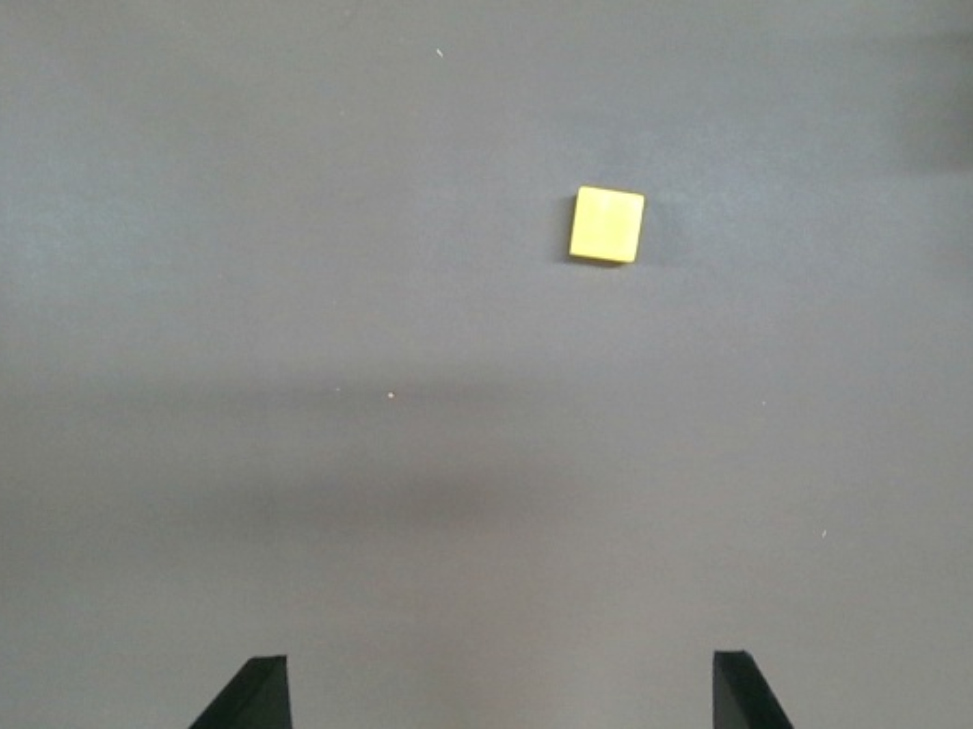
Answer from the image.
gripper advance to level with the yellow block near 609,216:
415 mm
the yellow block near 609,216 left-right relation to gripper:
right
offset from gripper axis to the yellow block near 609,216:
61 mm right; 159 mm up
